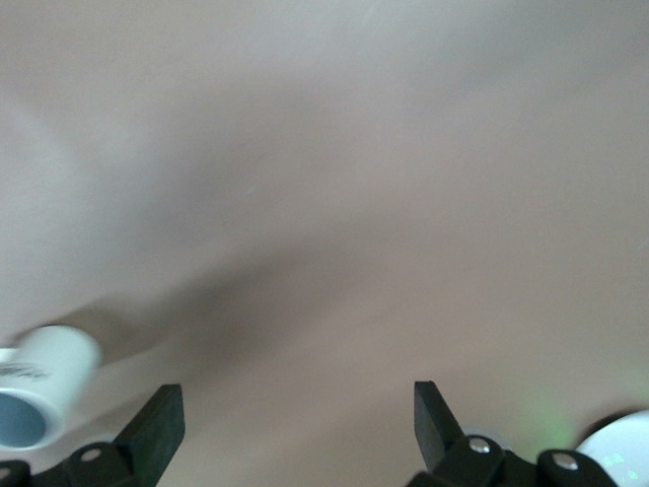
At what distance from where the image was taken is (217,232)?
0.40 m

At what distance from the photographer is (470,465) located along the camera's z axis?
0.315ft

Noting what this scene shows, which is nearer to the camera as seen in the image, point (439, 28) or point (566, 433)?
point (439, 28)

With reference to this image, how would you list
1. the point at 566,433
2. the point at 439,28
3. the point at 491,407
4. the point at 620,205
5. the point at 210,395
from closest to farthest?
the point at 439,28 → the point at 620,205 → the point at 210,395 → the point at 491,407 → the point at 566,433

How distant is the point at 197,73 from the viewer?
336 mm

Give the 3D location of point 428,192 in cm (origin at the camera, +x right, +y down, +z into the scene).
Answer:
(10.3, -5.4, 40.0)

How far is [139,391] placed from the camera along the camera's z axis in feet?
1.61

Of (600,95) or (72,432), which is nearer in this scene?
(600,95)

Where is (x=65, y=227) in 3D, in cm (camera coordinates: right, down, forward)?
(-26.2, -1.7, 39.0)

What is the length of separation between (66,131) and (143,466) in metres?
0.34

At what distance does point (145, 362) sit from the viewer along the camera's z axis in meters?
0.47

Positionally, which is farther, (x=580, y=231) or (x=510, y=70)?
(x=580, y=231)

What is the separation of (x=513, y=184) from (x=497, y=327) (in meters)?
0.19

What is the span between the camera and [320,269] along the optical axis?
1.415ft

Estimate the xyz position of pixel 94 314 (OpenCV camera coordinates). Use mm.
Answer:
(-260, 77, 437)

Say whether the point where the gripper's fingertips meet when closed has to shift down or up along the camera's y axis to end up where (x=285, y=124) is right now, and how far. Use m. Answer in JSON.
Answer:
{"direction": "up", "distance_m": 0.171}

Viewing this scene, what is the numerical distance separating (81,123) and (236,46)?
156mm

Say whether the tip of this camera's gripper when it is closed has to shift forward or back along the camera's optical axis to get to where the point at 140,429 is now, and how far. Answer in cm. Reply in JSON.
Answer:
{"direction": "back", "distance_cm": 4.8}

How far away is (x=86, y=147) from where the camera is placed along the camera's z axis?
35.7 centimetres

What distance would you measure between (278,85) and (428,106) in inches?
5.44

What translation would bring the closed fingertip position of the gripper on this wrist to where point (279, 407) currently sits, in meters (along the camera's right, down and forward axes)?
(-0.053, 0.156, 0.356)

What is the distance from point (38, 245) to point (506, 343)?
0.55 m

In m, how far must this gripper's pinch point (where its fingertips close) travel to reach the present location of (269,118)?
0.26

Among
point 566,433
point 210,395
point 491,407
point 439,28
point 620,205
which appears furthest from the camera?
point 566,433

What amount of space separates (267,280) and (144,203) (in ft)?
0.48

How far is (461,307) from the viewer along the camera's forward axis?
46.8 cm

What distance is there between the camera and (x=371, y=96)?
35.4 centimetres
